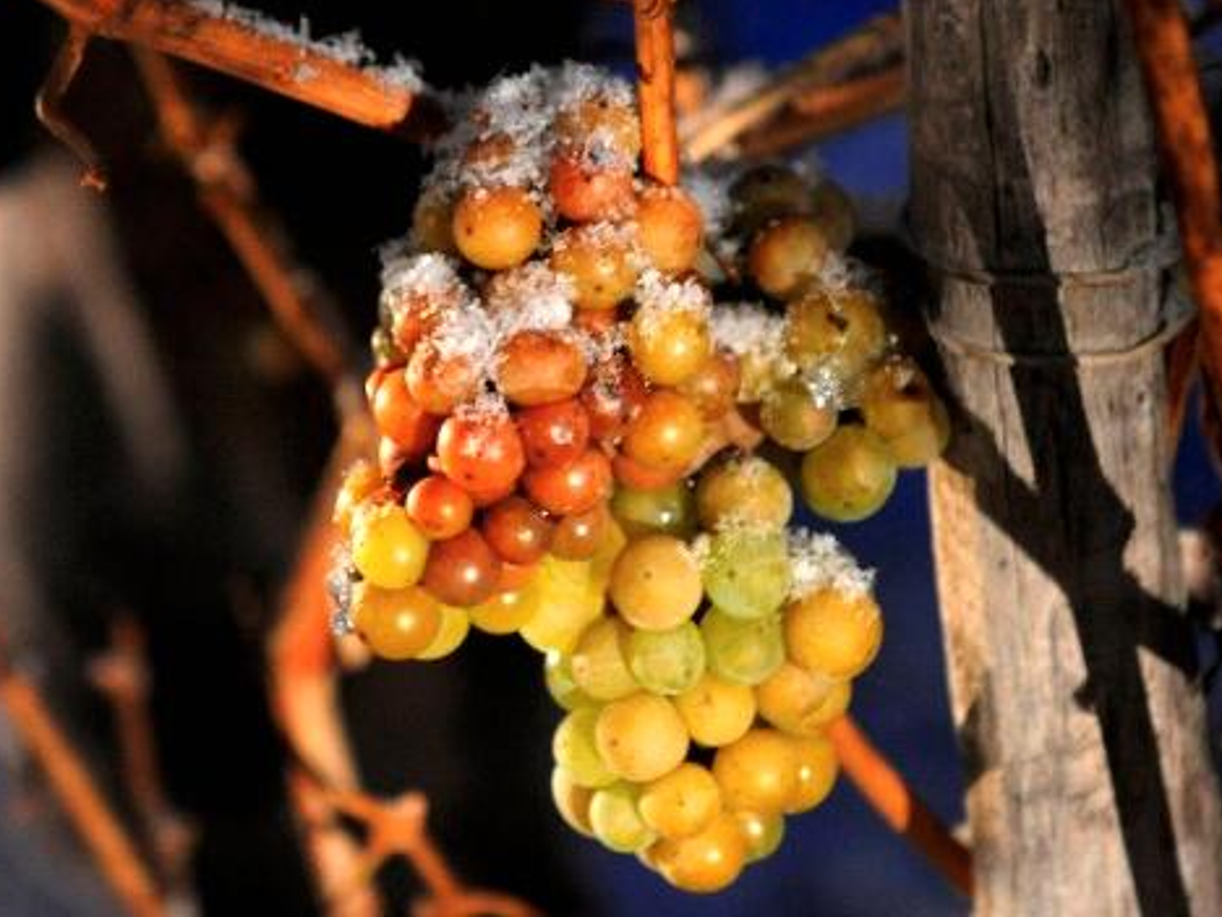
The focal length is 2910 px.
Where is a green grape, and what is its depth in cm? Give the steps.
Position in the image: (562, 602)
Edge pixels: (541, 651), (580, 563)
Size in pixels = sqrt((580 - 541)^2 + (651 - 563)^2) = 96 px
True size ≈ 1.4 cm
Depth = focal length * true size / size in pixels = 2910 * 1.4 / 96 = 42.4 cm
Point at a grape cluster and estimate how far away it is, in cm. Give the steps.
Position in the image: (633, 466)
Edge pixels: (547, 74), (727, 881)
Size in pixels = sqrt((727 - 547)^2 + (881 - 74)^2) = 827 px
True size ≈ 11.9 cm
Depth = focal length * true size / size in pixels = 2910 * 11.9 / 827 = 41.9 cm
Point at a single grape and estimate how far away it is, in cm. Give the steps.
Position in the image: (834, 630)
Edge pixels: (784, 633), (881, 630)
Size in pixels = sqrt((881 - 784)^2 + (633 - 630)^2) = 97 px
True size ≈ 1.4 cm
Depth = focal length * true size / size in pixels = 2910 * 1.4 / 97 = 42.0 cm
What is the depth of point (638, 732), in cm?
42.1
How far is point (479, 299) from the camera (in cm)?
40.9
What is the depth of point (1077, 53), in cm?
40.5
